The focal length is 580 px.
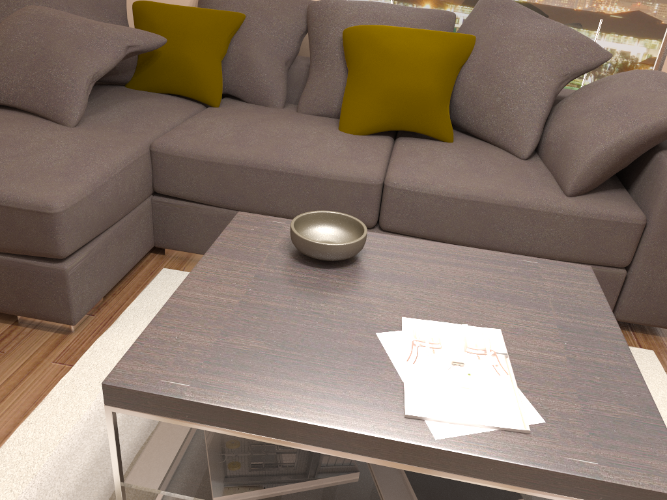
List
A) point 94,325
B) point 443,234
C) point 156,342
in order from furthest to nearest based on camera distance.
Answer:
1. point 443,234
2. point 94,325
3. point 156,342

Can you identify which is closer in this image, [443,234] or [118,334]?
[118,334]

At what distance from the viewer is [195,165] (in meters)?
2.41

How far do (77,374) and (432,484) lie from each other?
125cm

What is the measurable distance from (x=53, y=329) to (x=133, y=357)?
1.13 metres

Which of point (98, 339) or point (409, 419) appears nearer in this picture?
point (409, 419)

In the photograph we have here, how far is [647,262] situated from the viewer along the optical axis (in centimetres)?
228

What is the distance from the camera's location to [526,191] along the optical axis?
2.28m

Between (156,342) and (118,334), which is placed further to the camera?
(118,334)

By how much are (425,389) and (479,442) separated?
153 millimetres

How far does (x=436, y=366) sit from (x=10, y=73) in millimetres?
2233

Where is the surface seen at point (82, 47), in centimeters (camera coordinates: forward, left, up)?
(246, 107, 86)

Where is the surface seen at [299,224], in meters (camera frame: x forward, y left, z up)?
(1.70, 0.10, 0.08)

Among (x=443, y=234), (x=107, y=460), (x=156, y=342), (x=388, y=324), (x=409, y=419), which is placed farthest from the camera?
(x=443, y=234)

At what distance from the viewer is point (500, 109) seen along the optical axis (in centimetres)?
262

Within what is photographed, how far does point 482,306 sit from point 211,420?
0.75 meters

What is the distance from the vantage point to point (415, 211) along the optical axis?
234 centimetres

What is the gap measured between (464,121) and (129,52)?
159 cm

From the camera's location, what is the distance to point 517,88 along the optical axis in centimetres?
256

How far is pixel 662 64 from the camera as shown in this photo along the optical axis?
3276mm

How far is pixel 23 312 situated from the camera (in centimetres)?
209

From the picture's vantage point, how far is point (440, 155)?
255 centimetres

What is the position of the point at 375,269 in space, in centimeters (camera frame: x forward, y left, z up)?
(161, -12, -6)
